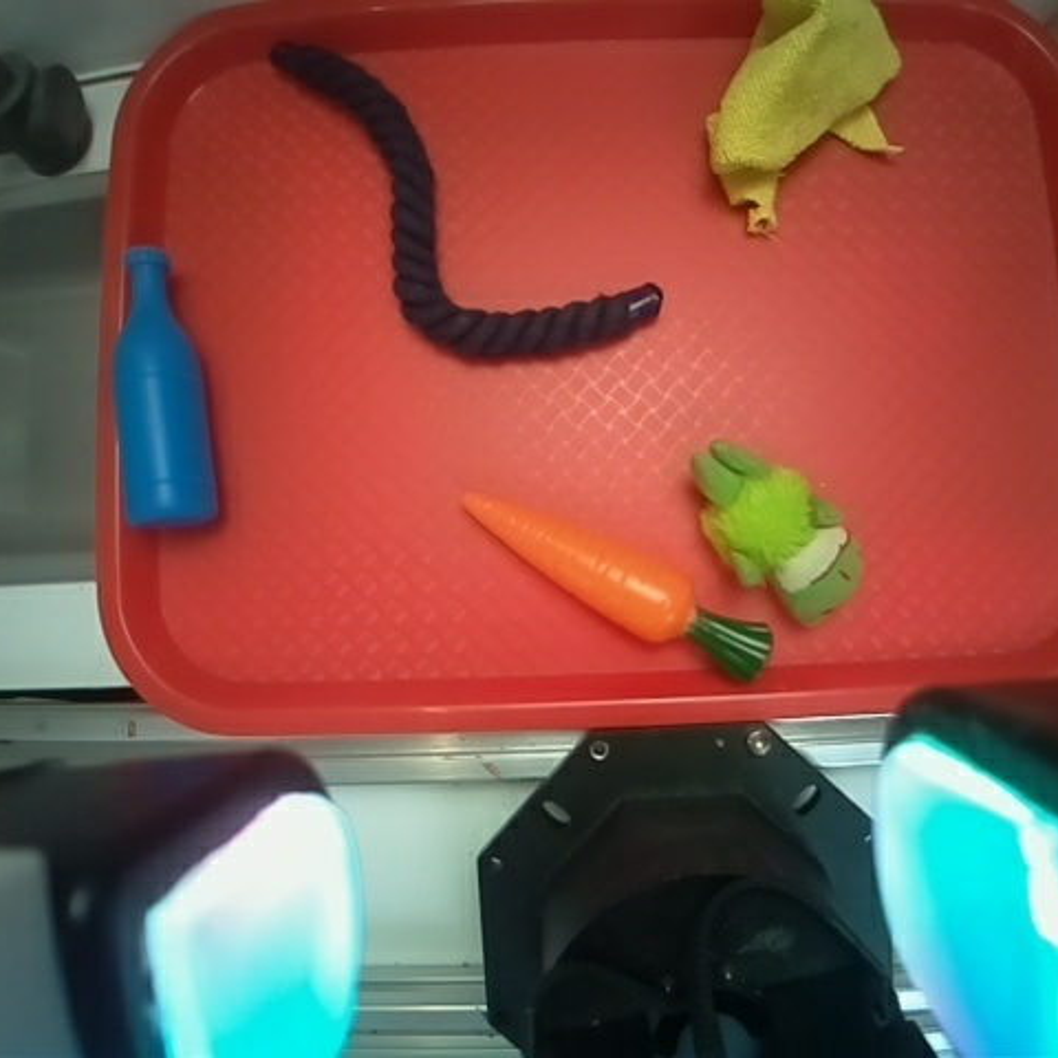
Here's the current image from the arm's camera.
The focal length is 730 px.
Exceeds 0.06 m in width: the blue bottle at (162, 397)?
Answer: Nope
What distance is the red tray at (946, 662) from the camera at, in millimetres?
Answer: 288 mm
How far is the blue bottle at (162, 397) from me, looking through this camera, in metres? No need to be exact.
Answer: 0.27 m
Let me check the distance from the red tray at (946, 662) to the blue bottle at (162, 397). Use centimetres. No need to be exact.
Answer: 32 cm
